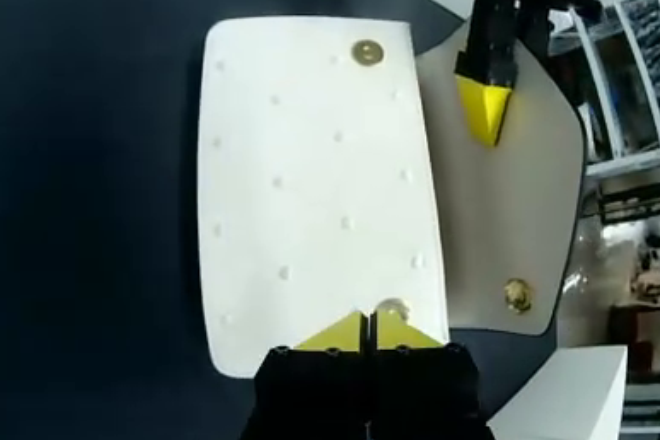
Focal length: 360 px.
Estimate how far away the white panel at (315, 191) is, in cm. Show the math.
True size ≈ 13.1 cm
Endpoints: (197, 202), (432, 182)
Apparent size = √((432 - 197)² + (202 - 182)²) = 236 px
Distance = focal length · true size / apparent size = 360 · 13.1 / 236 = 20.0 cm
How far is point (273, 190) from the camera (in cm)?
18.6
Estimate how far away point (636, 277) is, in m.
3.119
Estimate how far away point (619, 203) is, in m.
1.986
